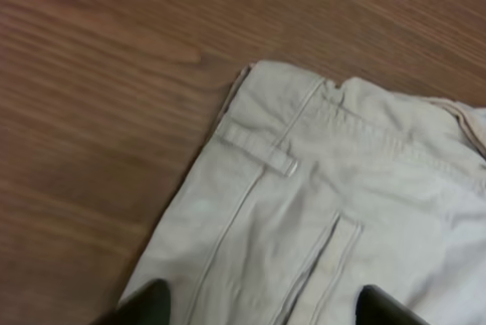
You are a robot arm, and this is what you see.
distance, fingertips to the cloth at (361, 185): 14.2 centimeters.
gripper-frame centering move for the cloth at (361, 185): Right: 6.5 centimeters, then down: 2.6 centimeters.
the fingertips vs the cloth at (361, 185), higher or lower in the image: Lower.
